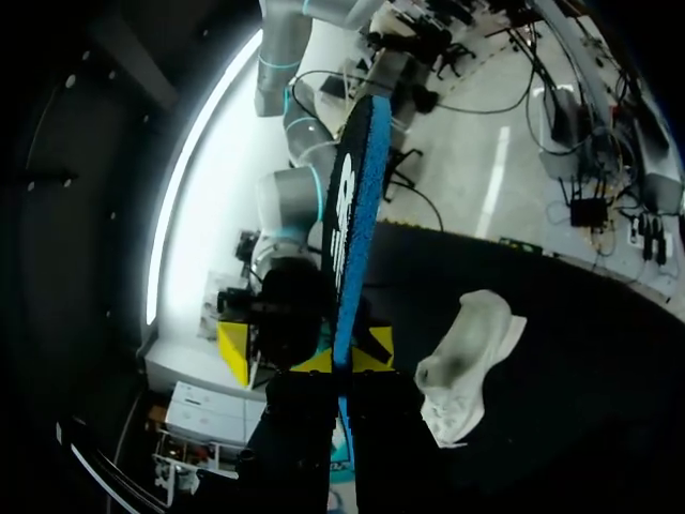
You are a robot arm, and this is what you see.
Need the closer of the shoe at (466, 358) and point (308, 91) to the camera.
=> shoe at (466, 358)
Is the gap between the camera and point (218, 121) smaller than 1 metre?
=> No
Is the gap between the camera and point (216, 384) smaller than 2 metres?
=> No
How far into the scene is point (407, 144), counting from the camera? (in metres) Leave out the unit.
=> 2.36
Work out how far point (197, 366) is from the camera's viewpoint. (in metres) Leave out the unit.
=> 2.71
what is distance between point (154, 323) and the shoe at (466, 358)
(in metres) Leave out the unit.
=> 4.21
What distance is point (264, 119) from the camera at? (in metres) Leave out the unit.
=> 2.53
